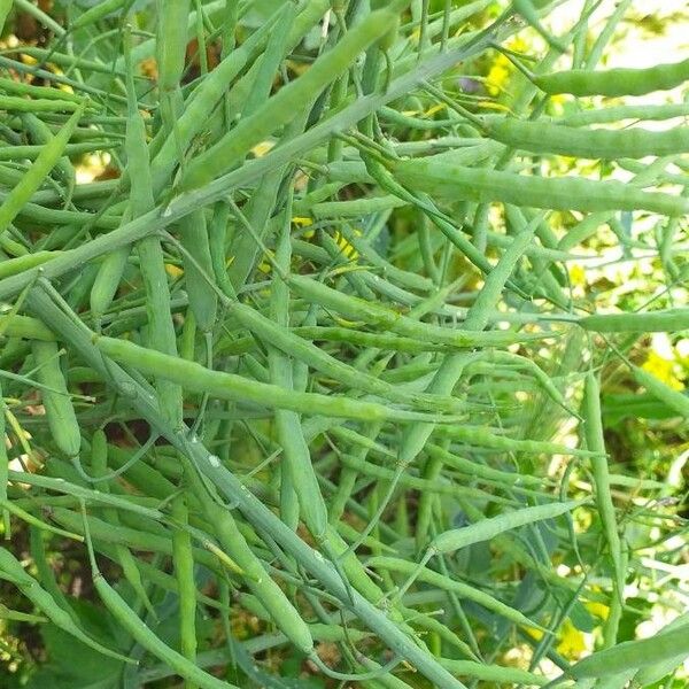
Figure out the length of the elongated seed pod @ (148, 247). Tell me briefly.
About 69 mm, I think.
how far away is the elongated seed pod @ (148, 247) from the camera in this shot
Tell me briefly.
Its depth is about 254 mm.
